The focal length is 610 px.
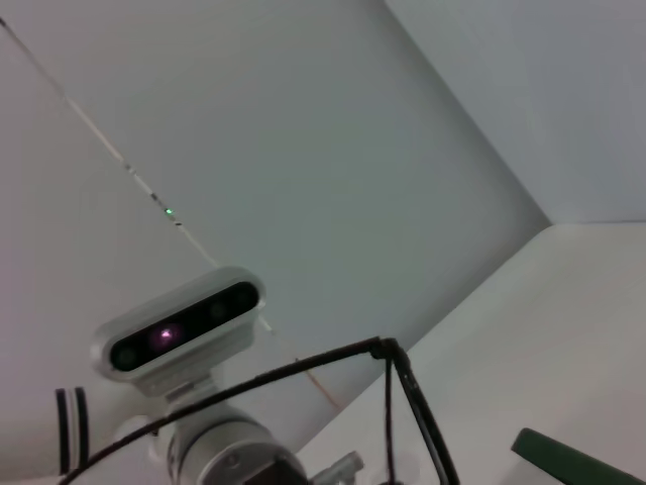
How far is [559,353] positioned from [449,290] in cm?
25.5

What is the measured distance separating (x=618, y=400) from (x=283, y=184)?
0.430 metres

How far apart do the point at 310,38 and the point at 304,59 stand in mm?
24

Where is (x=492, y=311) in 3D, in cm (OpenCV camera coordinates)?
(19.5, 8.1, 73.7)

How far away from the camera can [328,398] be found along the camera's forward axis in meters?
0.784

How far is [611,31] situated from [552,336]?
0.931ft

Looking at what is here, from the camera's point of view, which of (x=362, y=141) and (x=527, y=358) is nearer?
(x=527, y=358)

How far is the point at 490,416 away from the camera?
1.849 feet

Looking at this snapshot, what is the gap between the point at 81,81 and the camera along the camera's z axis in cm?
64.2

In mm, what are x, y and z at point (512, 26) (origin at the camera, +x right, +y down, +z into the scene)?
(182, -217, 614)

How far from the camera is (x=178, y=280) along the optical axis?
71.2 centimetres

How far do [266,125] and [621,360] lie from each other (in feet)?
1.468

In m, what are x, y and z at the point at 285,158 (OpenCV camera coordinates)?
(-0.053, -0.104, 0.735)

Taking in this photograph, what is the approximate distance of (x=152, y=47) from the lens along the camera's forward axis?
0.659 metres

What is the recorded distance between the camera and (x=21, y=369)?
2.235ft

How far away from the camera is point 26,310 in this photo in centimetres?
67.2

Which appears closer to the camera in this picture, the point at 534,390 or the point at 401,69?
the point at 534,390

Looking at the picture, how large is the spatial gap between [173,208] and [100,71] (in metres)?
0.163

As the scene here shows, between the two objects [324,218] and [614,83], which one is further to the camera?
[324,218]

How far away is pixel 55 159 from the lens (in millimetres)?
648

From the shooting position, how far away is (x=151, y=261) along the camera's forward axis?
0.704 meters
